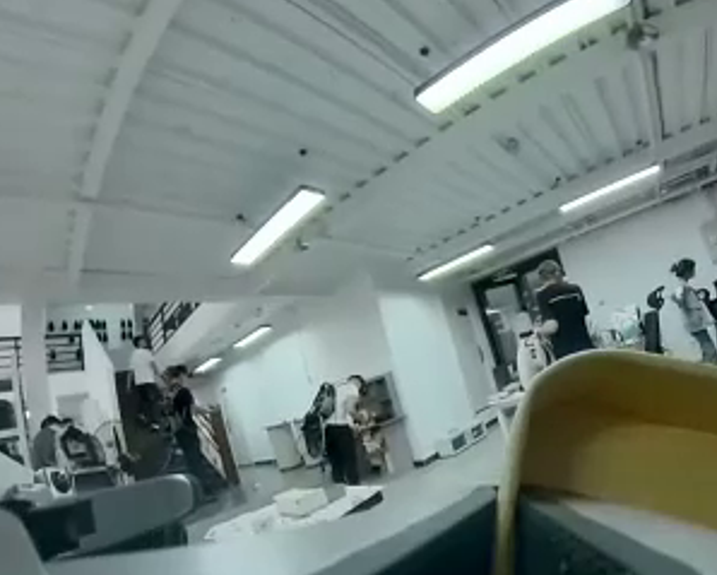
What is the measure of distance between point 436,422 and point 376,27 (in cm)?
442.0

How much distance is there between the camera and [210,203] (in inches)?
128.93

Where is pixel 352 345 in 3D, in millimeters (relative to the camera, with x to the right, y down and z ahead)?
(-96, 777, 5034)

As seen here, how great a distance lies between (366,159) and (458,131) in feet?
2.623

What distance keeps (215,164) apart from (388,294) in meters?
2.827

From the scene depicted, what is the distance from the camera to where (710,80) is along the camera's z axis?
1.965m

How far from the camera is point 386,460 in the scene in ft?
14.626

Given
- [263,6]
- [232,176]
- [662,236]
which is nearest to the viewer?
[263,6]

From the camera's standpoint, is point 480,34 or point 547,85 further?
point 547,85

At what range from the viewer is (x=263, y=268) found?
14.964 ft

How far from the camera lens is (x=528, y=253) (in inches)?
185.27

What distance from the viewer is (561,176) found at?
3.685 meters

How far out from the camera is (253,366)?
617.1 cm

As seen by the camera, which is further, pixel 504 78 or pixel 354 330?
pixel 354 330

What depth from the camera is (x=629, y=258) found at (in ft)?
12.779

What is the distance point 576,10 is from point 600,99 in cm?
154.7

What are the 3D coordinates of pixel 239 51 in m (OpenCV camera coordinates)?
(-0.724, -1.251, 1.905)
